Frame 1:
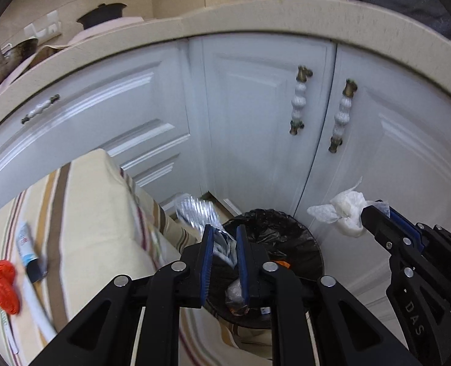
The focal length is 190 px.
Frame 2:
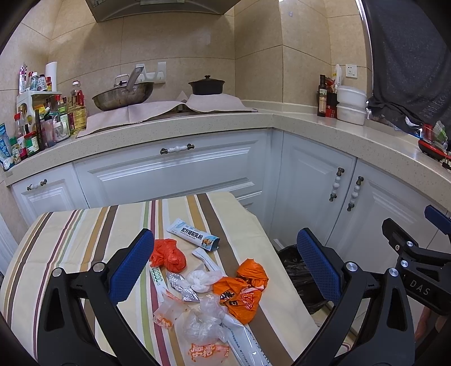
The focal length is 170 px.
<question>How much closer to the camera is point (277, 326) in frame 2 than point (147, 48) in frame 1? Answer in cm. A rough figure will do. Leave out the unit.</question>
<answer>17</answer>
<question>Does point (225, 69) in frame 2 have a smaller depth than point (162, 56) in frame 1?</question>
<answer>nope</answer>
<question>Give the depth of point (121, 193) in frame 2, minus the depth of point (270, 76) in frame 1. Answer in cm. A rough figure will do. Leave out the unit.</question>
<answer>26</answer>
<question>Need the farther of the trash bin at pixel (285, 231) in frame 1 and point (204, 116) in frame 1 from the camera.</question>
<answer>point (204, 116) in frame 1</answer>
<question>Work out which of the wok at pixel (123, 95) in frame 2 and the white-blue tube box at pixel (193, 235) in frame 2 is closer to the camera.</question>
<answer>white-blue tube box</answer>
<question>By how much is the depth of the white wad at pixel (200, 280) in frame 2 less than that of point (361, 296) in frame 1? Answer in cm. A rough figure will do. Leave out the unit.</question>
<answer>9</answer>
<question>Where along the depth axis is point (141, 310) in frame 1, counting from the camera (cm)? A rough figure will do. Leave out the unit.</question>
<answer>6</answer>
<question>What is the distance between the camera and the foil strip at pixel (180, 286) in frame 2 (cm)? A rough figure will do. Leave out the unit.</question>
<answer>24</answer>
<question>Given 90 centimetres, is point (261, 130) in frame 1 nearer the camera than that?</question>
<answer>yep</answer>
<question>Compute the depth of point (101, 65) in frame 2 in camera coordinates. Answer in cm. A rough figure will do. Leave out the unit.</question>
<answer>67</answer>
